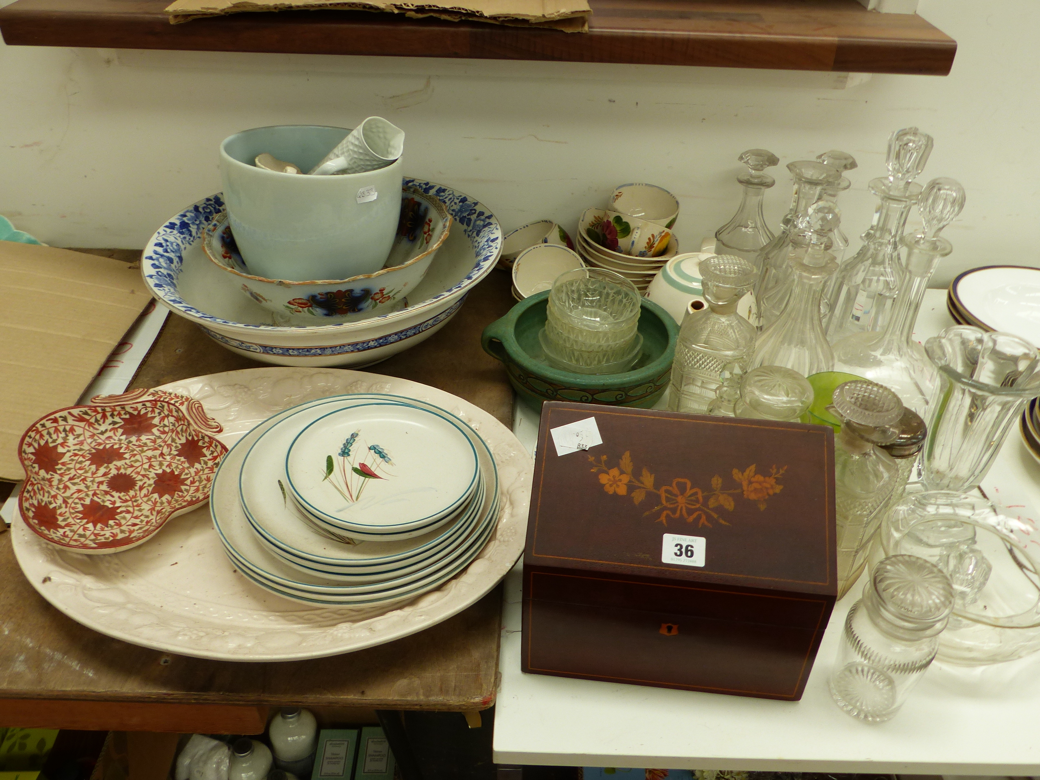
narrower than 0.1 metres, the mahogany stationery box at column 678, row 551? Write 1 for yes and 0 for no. 0
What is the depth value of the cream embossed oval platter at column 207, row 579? 85.3 centimetres.
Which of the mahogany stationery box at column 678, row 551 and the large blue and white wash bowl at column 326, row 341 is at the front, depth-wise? The mahogany stationery box.
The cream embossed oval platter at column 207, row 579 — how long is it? 43.7 centimetres.
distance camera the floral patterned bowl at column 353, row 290 100.9 centimetres.
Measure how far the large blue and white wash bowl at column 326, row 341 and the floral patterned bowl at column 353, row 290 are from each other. 6.4 centimetres.
